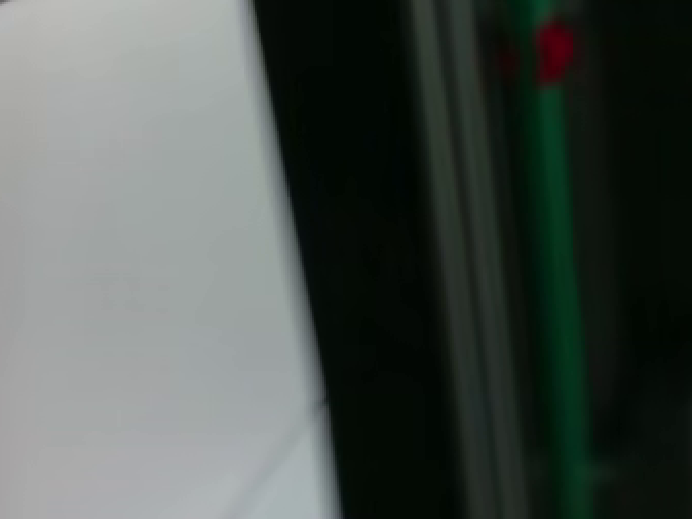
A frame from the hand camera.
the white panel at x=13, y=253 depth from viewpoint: 0.65 m
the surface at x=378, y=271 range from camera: 2.42 m
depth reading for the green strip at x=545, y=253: 2.23 m
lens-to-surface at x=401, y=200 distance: 2.33 m
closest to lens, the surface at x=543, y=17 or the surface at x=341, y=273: the surface at x=543, y=17
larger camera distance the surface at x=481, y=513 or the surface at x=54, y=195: the surface at x=481, y=513
